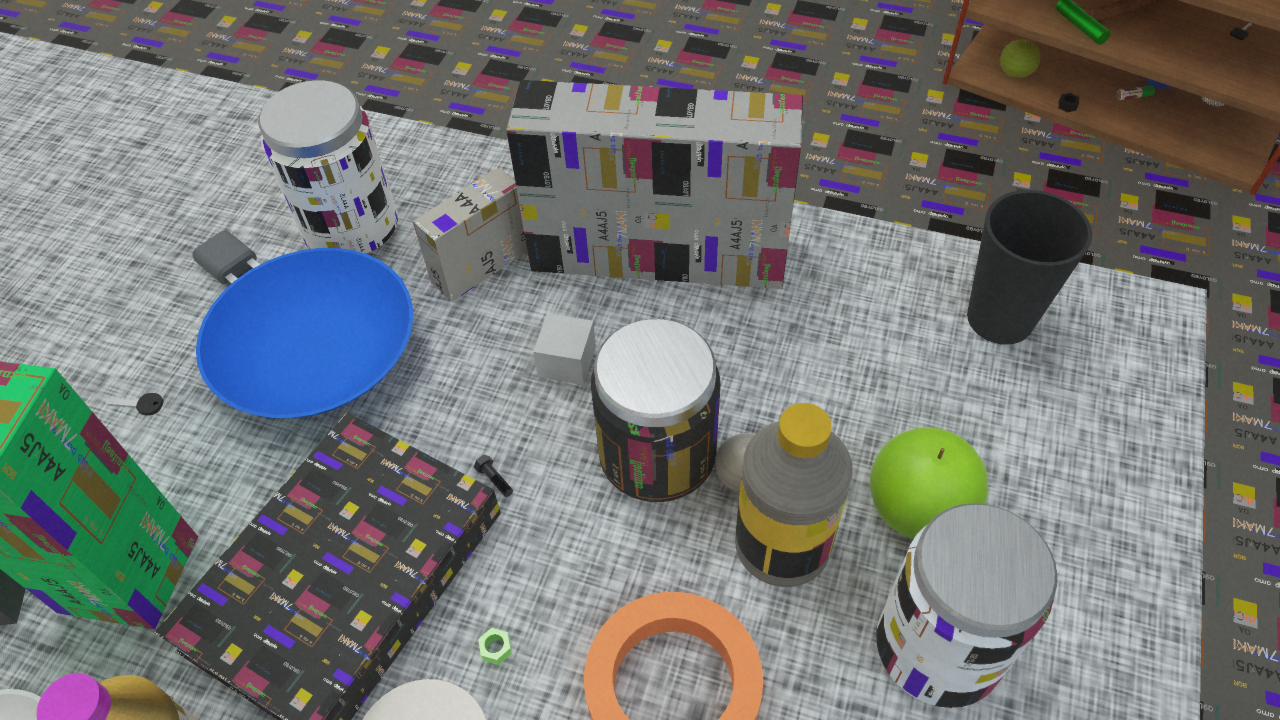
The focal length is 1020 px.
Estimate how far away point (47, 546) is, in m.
0.588
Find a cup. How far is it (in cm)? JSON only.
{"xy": [1015, 279], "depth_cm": 73.7}
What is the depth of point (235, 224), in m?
0.910
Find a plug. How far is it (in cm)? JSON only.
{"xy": [225, 257], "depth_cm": 86.2}
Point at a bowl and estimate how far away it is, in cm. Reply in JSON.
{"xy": [304, 333], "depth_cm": 82.9}
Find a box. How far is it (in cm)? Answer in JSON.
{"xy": [656, 181], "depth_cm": 76.4}
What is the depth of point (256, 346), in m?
0.819
